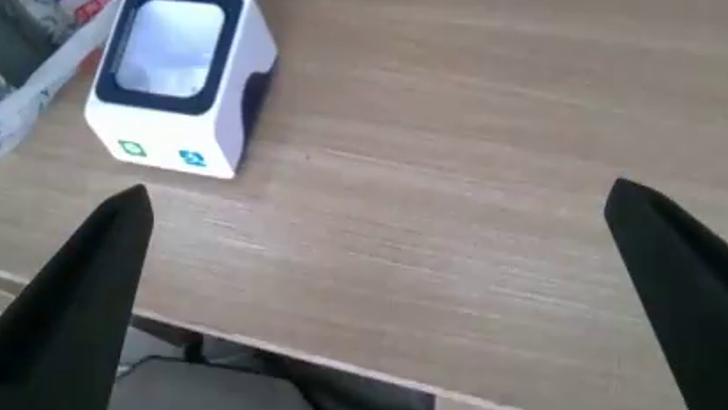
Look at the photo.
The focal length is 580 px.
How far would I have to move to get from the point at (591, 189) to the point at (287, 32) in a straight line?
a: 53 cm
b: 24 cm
b
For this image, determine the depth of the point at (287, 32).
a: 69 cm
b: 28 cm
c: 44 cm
c
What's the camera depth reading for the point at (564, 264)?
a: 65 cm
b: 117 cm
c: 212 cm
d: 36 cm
d
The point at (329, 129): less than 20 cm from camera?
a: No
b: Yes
a
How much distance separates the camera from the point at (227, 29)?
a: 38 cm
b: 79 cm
a
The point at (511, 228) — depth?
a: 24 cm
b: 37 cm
b
